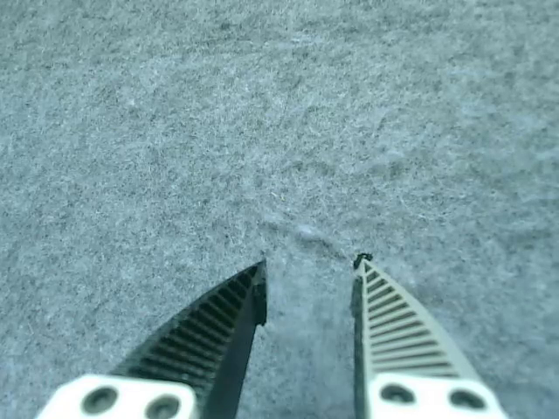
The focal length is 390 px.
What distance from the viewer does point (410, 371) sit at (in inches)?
3.24

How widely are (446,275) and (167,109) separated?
0.488 feet

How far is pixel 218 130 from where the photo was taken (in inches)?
7.27

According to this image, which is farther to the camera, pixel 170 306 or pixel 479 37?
pixel 170 306

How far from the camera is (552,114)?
137mm

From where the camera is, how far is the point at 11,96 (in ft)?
0.80

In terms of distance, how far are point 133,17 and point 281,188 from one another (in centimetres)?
14.1

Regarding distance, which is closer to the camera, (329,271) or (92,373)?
(329,271)

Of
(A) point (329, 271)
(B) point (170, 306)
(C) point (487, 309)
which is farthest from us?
(B) point (170, 306)

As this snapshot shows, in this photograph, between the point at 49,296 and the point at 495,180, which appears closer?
the point at 495,180

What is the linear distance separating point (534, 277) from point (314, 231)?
0.07 meters

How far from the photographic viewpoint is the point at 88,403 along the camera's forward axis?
73 mm

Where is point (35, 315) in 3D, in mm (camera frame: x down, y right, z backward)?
(54, -122, -198)

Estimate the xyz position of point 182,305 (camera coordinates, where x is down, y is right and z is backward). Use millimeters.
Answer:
(42, -42, -171)

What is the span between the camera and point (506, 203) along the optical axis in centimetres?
13.6

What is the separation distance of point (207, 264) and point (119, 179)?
0.228 feet

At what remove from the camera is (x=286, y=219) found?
0.531 feet

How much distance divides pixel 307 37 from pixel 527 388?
15.9 centimetres

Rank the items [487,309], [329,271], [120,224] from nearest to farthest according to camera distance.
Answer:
[487,309] < [329,271] < [120,224]

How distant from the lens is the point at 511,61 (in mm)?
145

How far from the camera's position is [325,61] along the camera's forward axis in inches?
6.79

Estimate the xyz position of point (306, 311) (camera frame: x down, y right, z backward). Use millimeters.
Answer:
(39, 10, -150)

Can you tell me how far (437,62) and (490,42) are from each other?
0.065 ft
